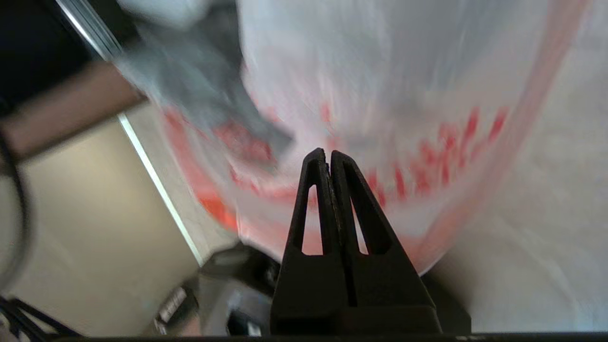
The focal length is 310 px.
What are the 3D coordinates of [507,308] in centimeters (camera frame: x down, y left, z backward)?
(24.7, -36.5, -54.7)

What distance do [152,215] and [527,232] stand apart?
3.230 feet

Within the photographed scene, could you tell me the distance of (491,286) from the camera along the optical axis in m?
0.54

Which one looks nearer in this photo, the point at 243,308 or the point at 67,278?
the point at 243,308

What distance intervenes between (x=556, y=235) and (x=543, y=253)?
0.136ft

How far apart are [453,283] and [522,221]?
20.0cm

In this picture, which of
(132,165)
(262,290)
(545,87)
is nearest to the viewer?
(545,87)

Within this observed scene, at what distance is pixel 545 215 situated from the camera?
41.8 cm

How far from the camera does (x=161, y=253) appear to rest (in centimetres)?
105.9

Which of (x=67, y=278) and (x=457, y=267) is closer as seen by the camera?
(x=457, y=267)

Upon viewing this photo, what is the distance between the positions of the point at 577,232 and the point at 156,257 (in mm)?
1113

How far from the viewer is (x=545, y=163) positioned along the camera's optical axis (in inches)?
15.02

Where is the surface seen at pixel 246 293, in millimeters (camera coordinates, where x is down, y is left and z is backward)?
(175, 83, -437)

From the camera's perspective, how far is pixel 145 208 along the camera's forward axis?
96.6cm

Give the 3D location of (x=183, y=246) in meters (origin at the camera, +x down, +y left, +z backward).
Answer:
(0.270, 0.438, -1.101)

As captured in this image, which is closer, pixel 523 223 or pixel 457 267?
pixel 523 223

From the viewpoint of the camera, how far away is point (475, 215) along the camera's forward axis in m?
0.47

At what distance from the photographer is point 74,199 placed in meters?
0.84

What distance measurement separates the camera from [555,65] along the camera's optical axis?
32.2 cm

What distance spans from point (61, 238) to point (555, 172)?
1.18 meters

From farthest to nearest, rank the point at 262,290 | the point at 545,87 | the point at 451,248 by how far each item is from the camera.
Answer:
the point at 451,248 > the point at 262,290 > the point at 545,87

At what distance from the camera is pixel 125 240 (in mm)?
970

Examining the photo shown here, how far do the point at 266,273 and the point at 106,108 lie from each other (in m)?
0.47
